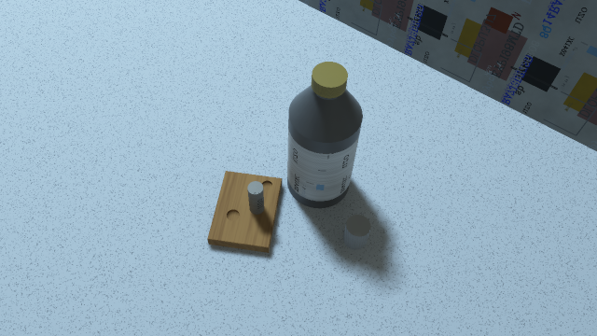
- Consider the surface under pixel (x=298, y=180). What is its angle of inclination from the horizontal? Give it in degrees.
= 90
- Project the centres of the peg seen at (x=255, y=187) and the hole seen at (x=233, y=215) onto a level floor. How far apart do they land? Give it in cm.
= 2.5
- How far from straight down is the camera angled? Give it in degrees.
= 35
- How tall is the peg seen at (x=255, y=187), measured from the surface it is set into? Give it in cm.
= 3.9
